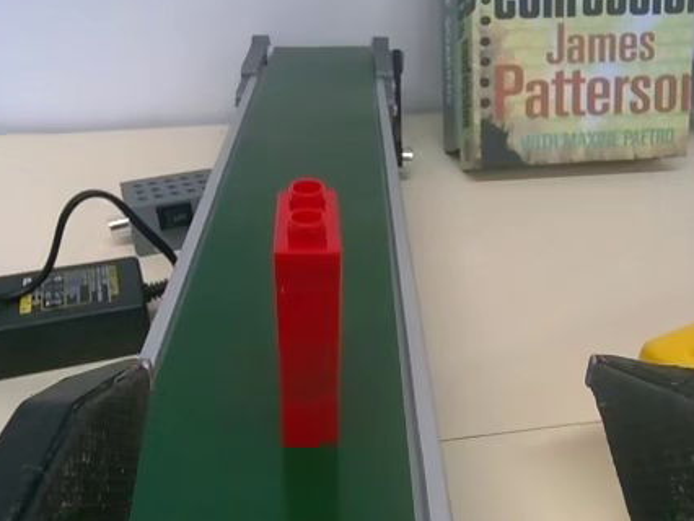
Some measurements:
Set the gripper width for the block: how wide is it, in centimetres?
1.6 centimeters.

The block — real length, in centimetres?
7.6 centimeters.

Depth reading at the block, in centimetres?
15.2 centimeters.

